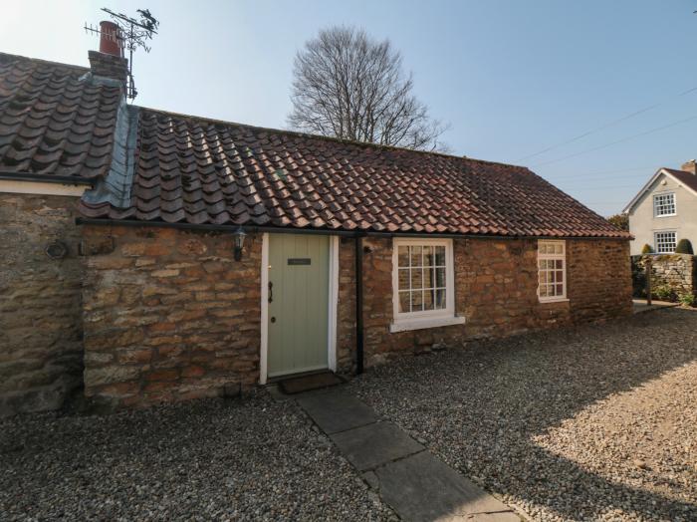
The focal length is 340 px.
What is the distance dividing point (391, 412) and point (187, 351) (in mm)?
2891

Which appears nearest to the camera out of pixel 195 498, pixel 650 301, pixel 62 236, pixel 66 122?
pixel 195 498

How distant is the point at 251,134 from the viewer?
7.86m

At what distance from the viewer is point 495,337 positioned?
756 centimetres

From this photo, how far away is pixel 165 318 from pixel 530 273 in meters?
7.56

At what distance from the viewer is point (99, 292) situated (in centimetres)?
433

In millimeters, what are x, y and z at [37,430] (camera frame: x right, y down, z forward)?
(-3653, 1993, 4023)

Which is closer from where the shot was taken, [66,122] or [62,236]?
[62,236]

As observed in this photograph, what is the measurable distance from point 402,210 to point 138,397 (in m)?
5.28

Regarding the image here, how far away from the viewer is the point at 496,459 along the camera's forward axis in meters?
3.43

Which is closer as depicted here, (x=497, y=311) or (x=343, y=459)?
(x=343, y=459)

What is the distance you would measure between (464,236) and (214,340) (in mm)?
4913

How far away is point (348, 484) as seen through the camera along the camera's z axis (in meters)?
3.08

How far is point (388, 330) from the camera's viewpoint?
627cm

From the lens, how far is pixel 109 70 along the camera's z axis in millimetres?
7203

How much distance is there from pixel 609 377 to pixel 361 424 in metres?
4.43

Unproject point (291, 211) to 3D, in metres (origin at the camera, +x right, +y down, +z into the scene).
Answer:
(-0.93, -0.80, 5.56)

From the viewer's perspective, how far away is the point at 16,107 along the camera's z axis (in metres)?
5.52

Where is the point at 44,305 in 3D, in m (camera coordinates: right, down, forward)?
(-4.06, 0.59, 4.57)

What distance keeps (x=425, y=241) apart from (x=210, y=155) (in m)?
4.41

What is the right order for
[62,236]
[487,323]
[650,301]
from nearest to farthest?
[62,236]
[487,323]
[650,301]

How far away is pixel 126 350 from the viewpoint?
14.5 feet
